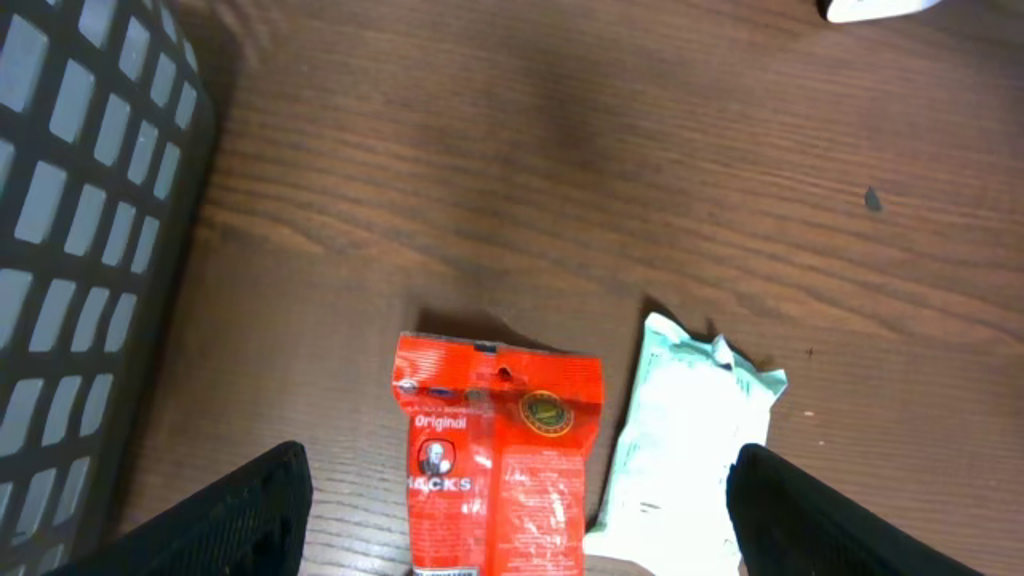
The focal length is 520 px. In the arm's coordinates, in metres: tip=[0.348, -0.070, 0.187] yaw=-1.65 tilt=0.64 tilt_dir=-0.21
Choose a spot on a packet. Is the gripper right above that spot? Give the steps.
Packet: pixel (500, 402)
Where the gripper would land: (480, 416)
Gap right in the picture ~ 0.009 m
Gap up in the picture ~ 0.007 m
Picture right, in the arm's axes = (cos(yaw), sin(yaw)) = (cos(-1.65), sin(-1.65)) = (-0.079, -0.997)
Picture up, in the arm's axes = (-sin(yaw), cos(yaw)) = (0.997, -0.079)
Move = gap right * picture right + gap up * picture up = 0.009 * (-0.079, -0.997) + 0.007 * (0.997, -0.079) = (0.006, -0.010) m
Target = tip + move = (0.348, -0.070) + (0.006, -0.010) = (0.354, -0.080) m
Length of the move = sqrt(0.006**2 + (-0.010)**2) = 0.012 m
Lined up (within 0.02 m)? 0.012 < 0.02, so yes
